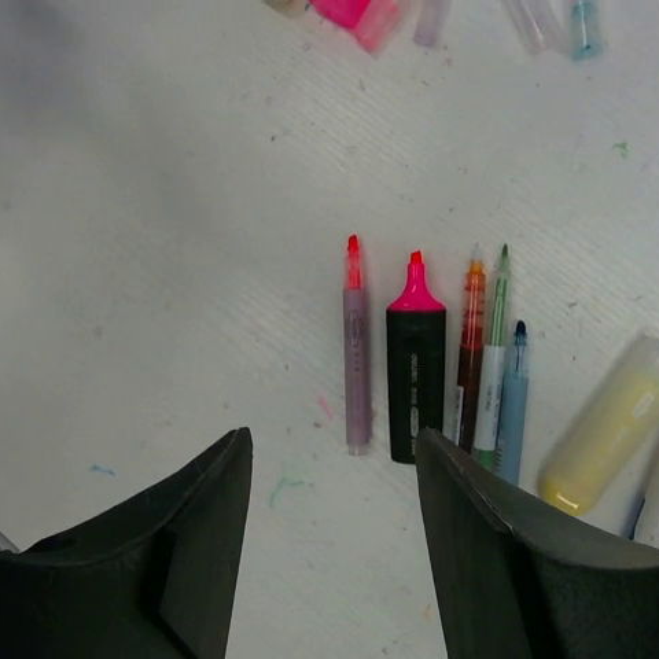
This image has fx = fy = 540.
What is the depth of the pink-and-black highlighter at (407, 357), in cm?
23.7
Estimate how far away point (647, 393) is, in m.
0.225
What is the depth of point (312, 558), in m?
0.282
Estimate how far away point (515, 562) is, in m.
0.070
